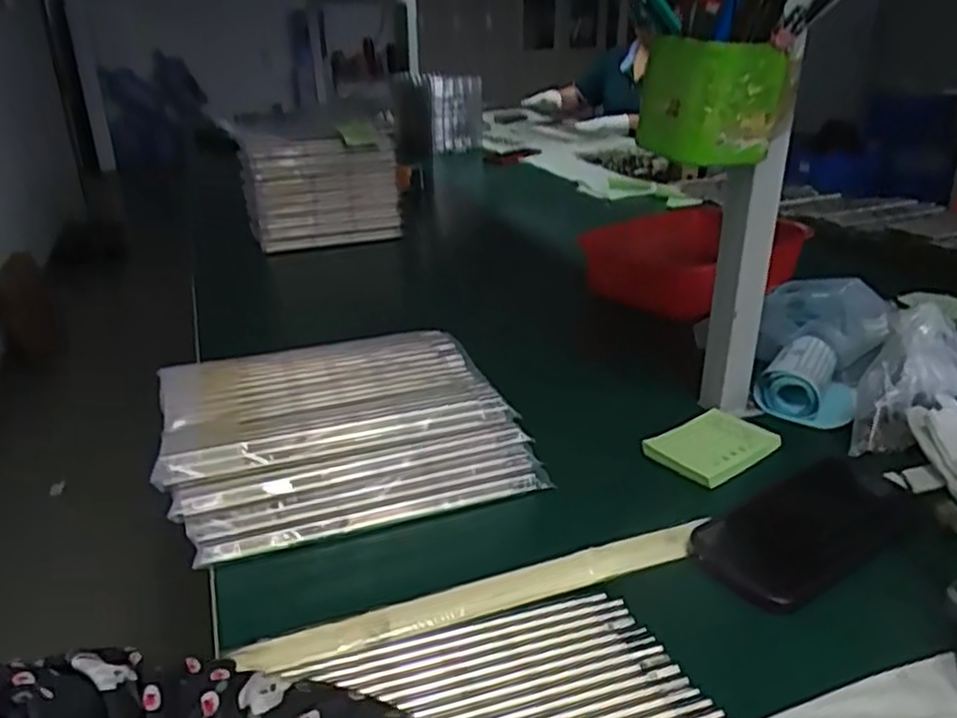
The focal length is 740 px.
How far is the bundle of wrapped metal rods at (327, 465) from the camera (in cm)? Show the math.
Edges: (151, 483), (505, 401)
Real size: about 28.9 cm
Size in the image = sqrt((505 - 151)^2 + (483 - 401)^2) = 363 px
Distance from the camera = focal length * real size / size in the image = 740 * 28.9 / 363 = 58.9 cm
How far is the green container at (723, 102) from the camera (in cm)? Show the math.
Edges: (640, 101), (788, 101)
Real size: about 10.6 cm
Size in the image = 788 - 640 = 148 px
Distance from the camera = focal length * real size / size in the image = 740 * 10.6 / 148 = 53.0 cm
